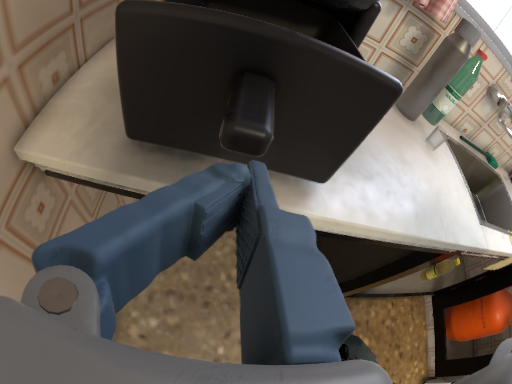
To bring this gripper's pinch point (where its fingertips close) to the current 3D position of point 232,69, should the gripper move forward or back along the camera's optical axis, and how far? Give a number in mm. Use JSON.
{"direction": "forward", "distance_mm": 27}

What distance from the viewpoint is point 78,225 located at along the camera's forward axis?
1.475 feet

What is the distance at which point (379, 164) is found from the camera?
1.250 feet

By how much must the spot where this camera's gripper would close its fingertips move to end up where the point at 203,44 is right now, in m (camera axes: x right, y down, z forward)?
(-0.030, -0.104, 0.009)

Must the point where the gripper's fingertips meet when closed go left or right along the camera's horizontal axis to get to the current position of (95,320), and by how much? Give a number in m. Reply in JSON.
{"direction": "left", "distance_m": 0.024}

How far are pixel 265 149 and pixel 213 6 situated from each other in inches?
12.35

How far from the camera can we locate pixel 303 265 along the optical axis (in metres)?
0.07

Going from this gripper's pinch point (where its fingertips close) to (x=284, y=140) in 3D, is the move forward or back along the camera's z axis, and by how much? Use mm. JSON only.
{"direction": "forward", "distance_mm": 89}

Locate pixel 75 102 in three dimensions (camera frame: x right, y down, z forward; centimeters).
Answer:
(-26.3, -13.1, 26.9)

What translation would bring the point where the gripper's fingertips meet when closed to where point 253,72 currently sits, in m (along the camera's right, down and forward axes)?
(0.007, -0.088, 0.029)

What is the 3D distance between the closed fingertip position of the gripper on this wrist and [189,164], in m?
0.15

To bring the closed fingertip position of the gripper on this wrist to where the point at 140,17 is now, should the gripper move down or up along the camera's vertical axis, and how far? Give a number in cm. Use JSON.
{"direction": "up", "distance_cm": 12.2}

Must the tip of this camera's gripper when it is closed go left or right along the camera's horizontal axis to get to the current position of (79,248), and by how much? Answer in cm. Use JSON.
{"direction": "left", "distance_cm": 3.5}

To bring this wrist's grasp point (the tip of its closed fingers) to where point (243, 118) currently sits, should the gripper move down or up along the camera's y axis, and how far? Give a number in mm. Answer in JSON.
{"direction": "up", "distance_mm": 37}

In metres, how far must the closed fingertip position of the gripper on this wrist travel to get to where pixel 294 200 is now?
0.15

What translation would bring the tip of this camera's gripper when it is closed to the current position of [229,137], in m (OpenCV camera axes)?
(-0.006, -0.026, -0.007)

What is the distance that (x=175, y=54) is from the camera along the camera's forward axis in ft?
0.53

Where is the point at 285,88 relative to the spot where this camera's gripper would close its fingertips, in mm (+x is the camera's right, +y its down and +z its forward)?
(33, -78, 39)

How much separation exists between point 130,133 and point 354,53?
263 millimetres
